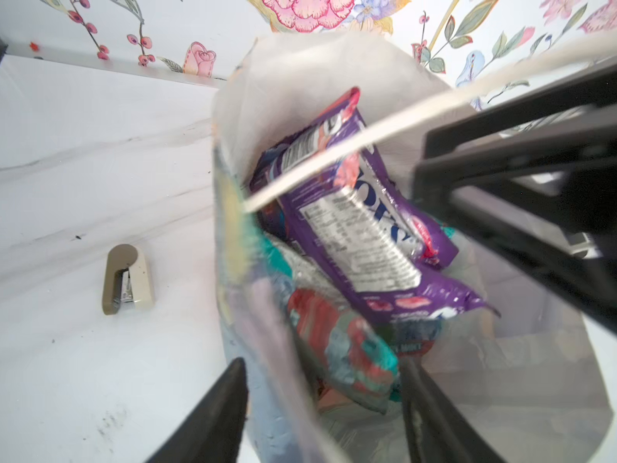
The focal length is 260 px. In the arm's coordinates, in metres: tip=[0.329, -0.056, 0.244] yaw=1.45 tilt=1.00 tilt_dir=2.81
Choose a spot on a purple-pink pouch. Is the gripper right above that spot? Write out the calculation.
Purple-pink pouch: pixel (322, 217)
Where the gripper would land: (257, 377)
Gap right in the picture ≈ 0.003 m
Gap up in the picture ≈ 0.067 m
Picture right, in the arm's axes = (cos(yaw), sin(yaw)) = (cos(1.45), sin(1.45)) = (0.121, 0.993)
Picture up, in the arm's axes = (-sin(yaw), cos(yaw)) = (-0.993, 0.121)
Move = gap right × picture right + gap up × picture up = 0.003 × (0.121, 0.993) + 0.067 × (-0.993, 0.121) = (-0.066, 0.011) m
Goal = tip + move = (0.329, -0.056) + (-0.066, 0.011) = (0.263, -0.045) m
Distance to move = √((-0.066)² + 0.011²) = 0.067 m
Lined up (within 0.02 m)? 0.067 ≥ 0.02, so no
